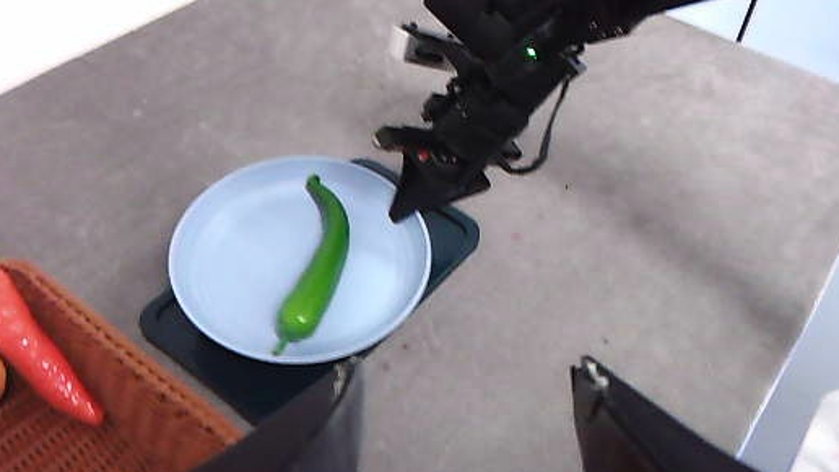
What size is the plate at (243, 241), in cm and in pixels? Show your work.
True size: about 21.4 cm
Opposite edges: (169, 260), (430, 260)
Size in pixels = 430 - 169 = 261 px
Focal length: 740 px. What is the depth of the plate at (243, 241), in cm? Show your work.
Depth = focal length * true size / size in pixels = 740 * 21.4 / 261 = 60.7 cm
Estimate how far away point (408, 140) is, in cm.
56.6
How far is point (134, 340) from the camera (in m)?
0.581
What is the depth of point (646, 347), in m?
0.615
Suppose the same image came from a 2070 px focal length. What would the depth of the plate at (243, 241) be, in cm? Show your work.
Depth = focal length * true size / size in pixels = 2070 * 21.4 / 261 = 169.7 cm
